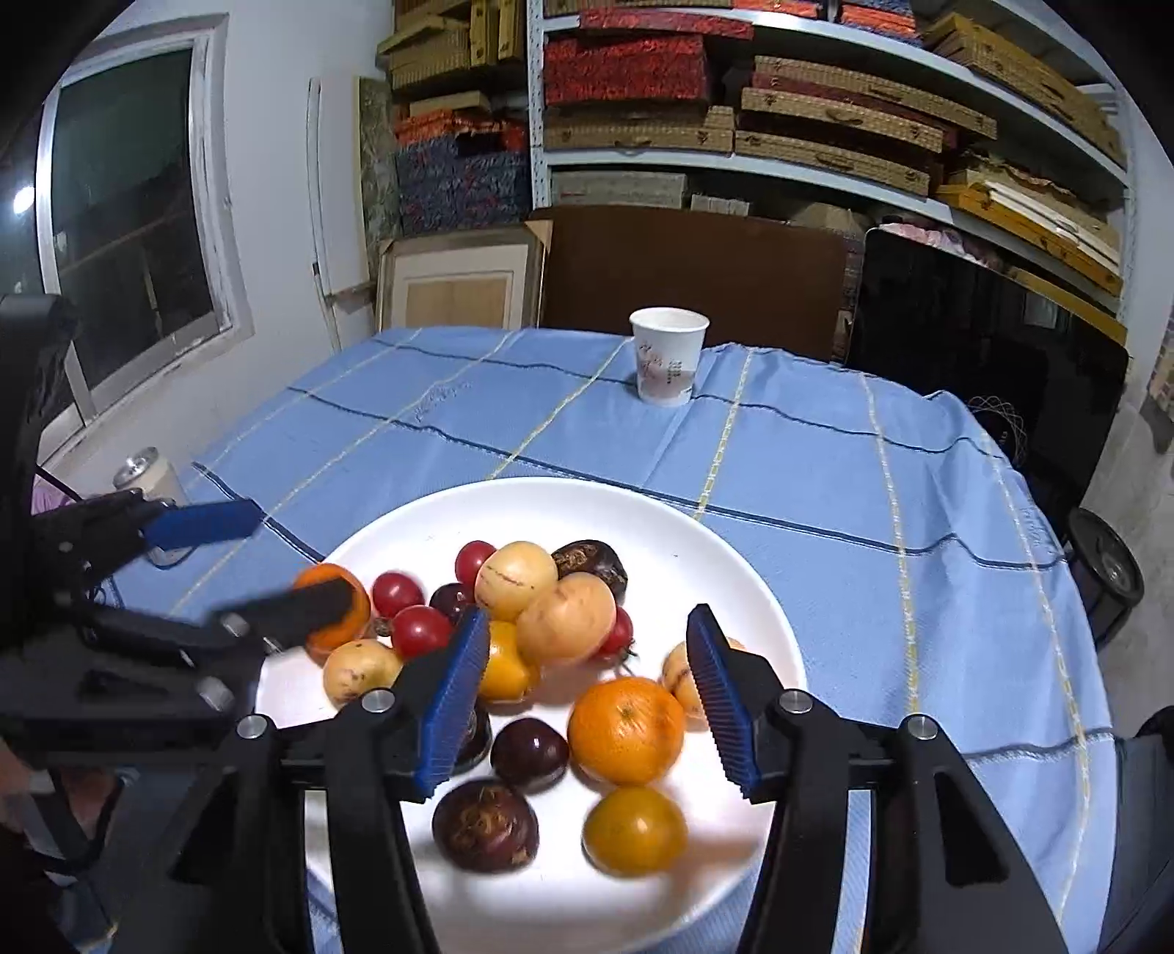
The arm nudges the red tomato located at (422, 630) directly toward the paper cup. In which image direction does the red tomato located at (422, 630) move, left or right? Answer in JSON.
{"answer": "right"}
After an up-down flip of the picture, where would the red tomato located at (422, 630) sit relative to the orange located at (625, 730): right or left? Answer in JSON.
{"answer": "left"}
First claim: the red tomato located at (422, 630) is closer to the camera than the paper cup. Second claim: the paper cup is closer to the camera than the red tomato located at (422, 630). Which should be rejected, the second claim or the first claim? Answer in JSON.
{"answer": "the second claim"}
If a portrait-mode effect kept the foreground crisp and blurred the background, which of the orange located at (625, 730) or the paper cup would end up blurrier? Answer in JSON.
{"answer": "the paper cup"}
